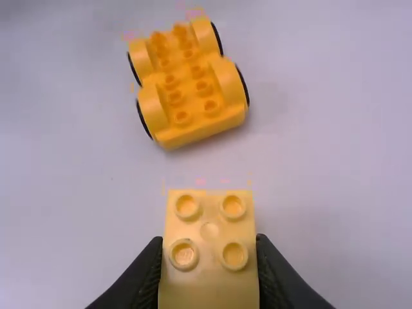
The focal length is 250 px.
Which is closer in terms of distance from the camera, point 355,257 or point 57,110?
point 355,257

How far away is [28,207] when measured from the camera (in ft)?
0.504

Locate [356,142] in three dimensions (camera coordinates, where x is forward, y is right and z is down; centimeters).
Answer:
(13.3, 7.9, -0.8)

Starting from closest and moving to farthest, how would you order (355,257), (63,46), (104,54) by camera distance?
(355,257) → (104,54) → (63,46)

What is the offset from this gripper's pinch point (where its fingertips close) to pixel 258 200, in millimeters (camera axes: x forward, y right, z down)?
(33, 25, -13)

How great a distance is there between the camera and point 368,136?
133mm

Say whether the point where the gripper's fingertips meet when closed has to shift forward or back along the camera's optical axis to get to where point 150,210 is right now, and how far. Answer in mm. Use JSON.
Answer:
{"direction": "forward", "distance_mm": 42}

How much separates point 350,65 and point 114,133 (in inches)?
6.31

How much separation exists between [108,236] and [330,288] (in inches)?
4.26

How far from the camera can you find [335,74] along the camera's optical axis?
158 millimetres

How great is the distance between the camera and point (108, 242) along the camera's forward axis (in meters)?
0.132

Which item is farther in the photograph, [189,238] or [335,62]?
[335,62]

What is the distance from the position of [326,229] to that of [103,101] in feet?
0.554

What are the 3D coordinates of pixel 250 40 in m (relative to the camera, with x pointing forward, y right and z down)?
(0.190, 0.033, -0.089)

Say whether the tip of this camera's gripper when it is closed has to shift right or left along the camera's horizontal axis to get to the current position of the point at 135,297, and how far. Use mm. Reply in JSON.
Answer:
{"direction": "left", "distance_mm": 17}

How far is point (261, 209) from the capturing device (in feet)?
0.411

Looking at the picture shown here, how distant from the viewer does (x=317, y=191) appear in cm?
12.4

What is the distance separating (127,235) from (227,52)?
144 millimetres

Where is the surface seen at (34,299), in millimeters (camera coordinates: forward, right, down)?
(125, -86, 71)

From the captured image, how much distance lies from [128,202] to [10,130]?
128 mm

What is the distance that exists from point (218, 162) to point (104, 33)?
0.184 m

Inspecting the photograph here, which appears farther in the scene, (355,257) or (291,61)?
(291,61)

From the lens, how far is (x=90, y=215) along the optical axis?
0.142 metres

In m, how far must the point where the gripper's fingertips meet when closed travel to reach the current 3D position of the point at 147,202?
0.057

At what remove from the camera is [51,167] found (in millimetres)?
166

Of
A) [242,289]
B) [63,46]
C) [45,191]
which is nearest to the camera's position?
[242,289]

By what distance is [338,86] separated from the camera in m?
0.153
